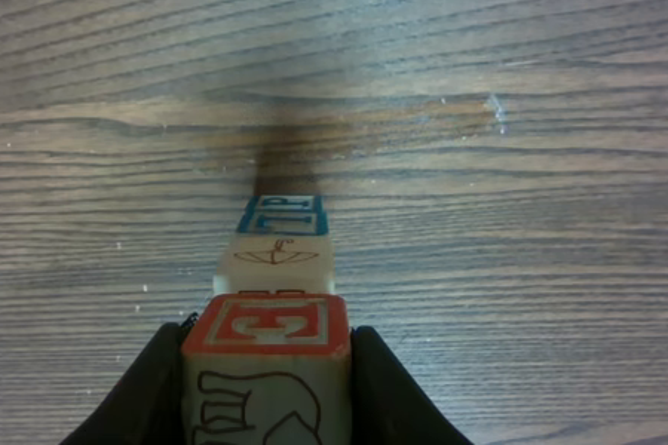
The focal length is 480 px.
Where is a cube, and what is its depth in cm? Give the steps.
Position in the image: (266, 347)
Edge pixels: (184, 369), (349, 369)
Size in the image = 349 - 184 = 165 px
True size ≈ 2.7 cm
Depth = focal length · true size / size in the image = 480 · 2.7 / 165 = 7.9 cm
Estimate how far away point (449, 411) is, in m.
0.220
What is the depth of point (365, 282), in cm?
21.1
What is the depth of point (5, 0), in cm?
19.9
